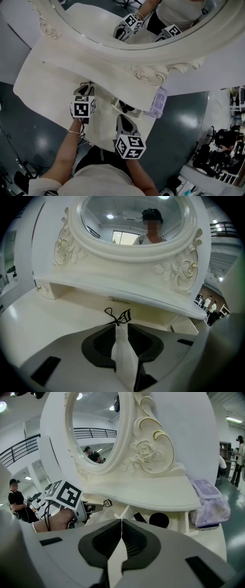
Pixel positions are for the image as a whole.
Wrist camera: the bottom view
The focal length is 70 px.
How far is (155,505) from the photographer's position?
129 mm

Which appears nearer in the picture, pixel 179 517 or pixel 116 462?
pixel 179 517

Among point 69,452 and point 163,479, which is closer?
point 163,479

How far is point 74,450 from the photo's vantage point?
390 mm

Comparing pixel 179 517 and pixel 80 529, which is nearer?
pixel 80 529

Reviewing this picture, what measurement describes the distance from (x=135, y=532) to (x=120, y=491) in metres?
0.161

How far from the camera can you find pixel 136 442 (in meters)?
0.187

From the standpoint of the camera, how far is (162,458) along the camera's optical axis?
0.580 ft

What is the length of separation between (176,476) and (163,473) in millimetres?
45

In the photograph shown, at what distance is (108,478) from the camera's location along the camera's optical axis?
0.352m

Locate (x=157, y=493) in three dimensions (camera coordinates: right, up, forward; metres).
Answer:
(0.085, -0.010, 0.154)

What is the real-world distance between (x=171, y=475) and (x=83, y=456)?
1.747 feet

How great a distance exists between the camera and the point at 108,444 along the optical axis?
412.1 centimetres

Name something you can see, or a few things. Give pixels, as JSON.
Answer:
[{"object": "drawer", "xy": [187, 520]}]

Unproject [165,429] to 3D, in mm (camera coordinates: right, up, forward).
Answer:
(122, 168, 128)

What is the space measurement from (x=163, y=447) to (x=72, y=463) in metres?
0.666

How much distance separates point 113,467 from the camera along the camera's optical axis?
0.288 m

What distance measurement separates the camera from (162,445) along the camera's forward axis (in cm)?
15.8
